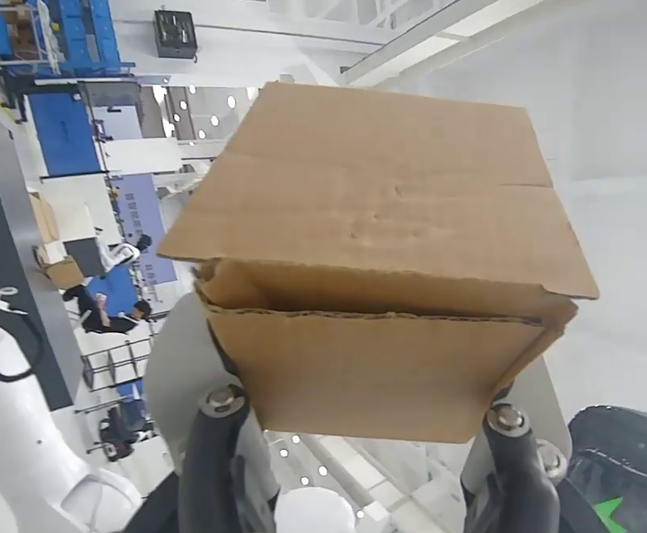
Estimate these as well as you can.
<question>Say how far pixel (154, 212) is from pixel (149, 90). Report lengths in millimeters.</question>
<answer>2577 mm</answer>
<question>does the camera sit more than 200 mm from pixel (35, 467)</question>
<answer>yes</answer>
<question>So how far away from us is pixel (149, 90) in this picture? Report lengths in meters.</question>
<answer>8.40 m</answer>
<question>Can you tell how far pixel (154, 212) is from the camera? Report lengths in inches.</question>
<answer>307 in</answer>
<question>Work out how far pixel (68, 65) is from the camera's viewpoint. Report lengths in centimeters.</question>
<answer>633 cm</answer>
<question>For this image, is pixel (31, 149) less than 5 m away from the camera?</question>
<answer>no</answer>
